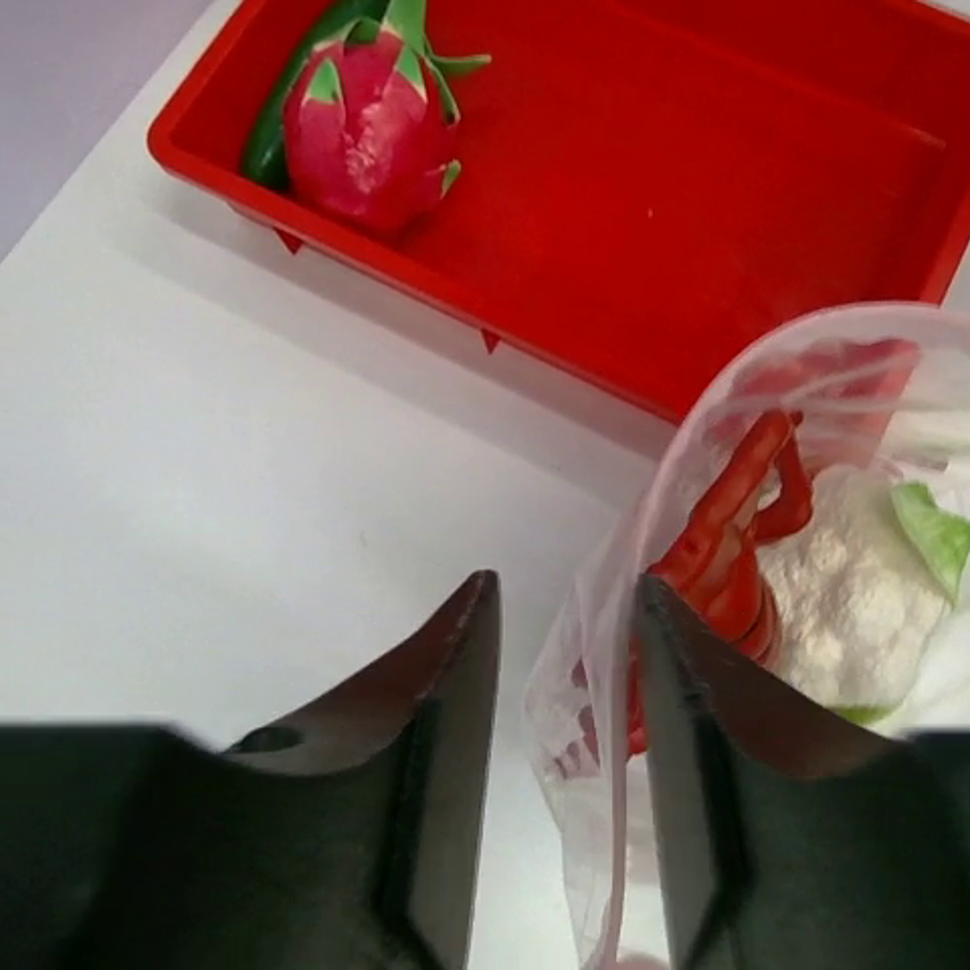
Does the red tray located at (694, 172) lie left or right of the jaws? right
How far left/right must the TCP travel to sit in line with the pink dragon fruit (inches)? left 4.5 in
